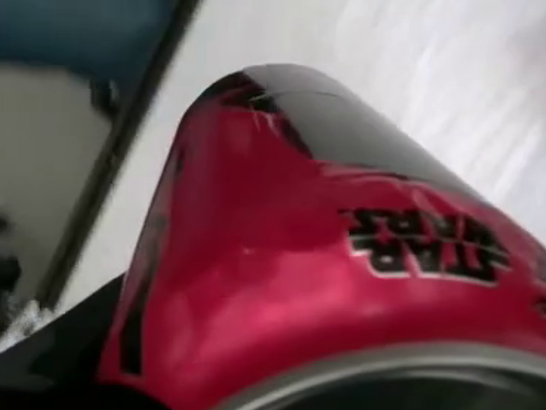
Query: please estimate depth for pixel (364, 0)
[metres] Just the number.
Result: 0.30
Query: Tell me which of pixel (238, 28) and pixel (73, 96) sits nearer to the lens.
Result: pixel (238, 28)
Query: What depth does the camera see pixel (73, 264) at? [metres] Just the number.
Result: 0.35
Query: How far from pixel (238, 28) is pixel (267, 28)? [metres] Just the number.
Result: 0.02
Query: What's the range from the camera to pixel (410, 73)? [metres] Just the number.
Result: 0.30
